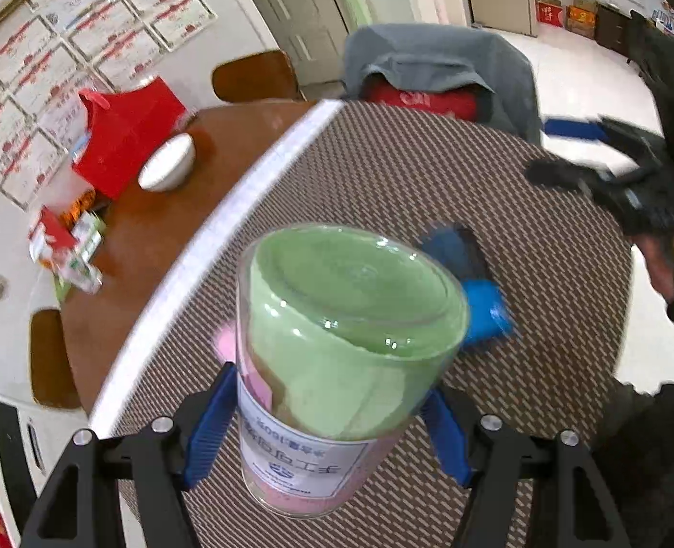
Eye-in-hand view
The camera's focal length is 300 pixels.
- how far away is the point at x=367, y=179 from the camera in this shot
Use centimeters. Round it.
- I'd estimate 40 centimeters.
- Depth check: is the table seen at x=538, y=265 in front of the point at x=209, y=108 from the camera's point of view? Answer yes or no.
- yes
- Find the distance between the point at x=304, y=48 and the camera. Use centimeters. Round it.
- 180 centimeters or so.
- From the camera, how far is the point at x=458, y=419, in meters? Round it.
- It's 0.08 meters away.
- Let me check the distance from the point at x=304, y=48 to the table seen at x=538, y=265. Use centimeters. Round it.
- 237 centimeters
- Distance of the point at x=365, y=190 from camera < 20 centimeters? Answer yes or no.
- no
